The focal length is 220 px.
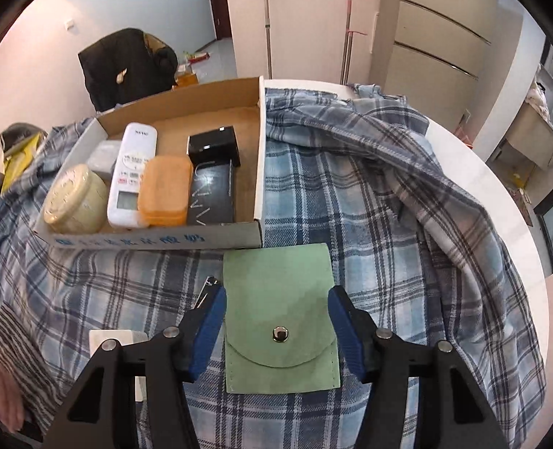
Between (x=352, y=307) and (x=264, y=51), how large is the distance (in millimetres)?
1625

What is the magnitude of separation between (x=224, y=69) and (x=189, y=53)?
3.495ft

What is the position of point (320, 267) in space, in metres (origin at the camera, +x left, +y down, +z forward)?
(-0.028, 0.027, 0.138)

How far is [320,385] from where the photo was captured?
0.345ft

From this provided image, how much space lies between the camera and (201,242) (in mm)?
139

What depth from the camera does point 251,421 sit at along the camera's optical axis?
0.312 feet

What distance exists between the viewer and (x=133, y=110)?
0.701ft

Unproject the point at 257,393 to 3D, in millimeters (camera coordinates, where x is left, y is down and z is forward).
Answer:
(11, 100, 104)

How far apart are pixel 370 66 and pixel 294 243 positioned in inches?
61.51

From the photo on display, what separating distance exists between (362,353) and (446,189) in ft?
0.396

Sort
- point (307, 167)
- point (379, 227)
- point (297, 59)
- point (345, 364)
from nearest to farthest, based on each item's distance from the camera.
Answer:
point (345, 364), point (379, 227), point (307, 167), point (297, 59)

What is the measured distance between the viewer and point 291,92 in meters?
0.260

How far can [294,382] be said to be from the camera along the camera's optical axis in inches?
4.20

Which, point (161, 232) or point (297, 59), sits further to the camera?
point (297, 59)

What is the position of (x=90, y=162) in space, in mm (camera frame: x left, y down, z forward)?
(216, -75, 185)

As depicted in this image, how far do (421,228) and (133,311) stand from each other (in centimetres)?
23.1

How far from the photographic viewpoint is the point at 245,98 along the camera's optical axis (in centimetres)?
22.5

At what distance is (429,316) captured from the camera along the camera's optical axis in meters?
0.121

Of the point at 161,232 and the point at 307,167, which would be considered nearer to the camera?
the point at 161,232

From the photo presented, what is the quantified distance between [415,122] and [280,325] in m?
0.233

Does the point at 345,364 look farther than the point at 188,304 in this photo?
No

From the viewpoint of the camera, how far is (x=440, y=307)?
0.394 feet

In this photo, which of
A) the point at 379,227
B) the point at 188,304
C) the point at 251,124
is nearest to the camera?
the point at 188,304
